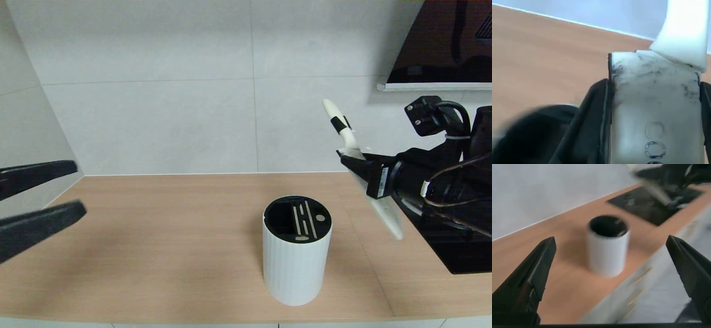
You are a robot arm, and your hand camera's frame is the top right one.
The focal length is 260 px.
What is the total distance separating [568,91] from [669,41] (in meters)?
0.56

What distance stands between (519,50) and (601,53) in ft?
0.88

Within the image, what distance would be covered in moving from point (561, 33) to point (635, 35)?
239 millimetres

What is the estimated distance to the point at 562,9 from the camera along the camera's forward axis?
0.84m

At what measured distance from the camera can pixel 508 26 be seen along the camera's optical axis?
917mm

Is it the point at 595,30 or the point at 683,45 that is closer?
the point at 683,45

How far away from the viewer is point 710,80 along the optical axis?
2.034 feet

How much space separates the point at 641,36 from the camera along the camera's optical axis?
2.460 feet

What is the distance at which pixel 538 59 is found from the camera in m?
0.80

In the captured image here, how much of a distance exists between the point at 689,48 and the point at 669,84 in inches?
0.86

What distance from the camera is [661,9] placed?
26.03 inches

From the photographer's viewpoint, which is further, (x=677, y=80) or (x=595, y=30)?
(x=595, y=30)

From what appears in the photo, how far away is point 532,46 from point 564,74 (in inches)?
7.36

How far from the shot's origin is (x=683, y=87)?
12.3 cm

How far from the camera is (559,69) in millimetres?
755

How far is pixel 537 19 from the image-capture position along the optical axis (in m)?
0.91

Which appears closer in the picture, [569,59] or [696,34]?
[696,34]

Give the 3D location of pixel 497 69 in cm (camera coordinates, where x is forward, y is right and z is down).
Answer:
(78.6, -29.3, -3.6)

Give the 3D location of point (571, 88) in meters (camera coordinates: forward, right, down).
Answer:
(0.683, -0.076, 0.018)

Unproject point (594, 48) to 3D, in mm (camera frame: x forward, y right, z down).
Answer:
(792, -18, -102)

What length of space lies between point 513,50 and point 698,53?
0.80m
